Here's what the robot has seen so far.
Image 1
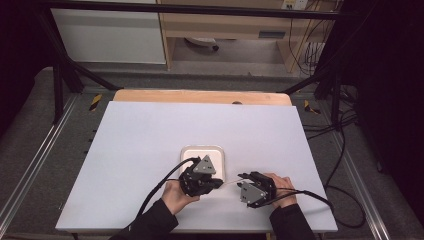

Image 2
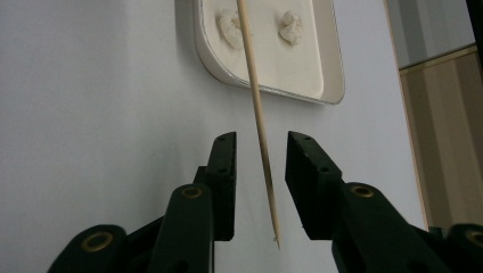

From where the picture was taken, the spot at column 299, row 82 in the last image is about 0.203 m away.
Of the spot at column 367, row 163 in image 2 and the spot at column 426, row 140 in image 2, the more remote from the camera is the spot at column 426, row 140 in image 2.
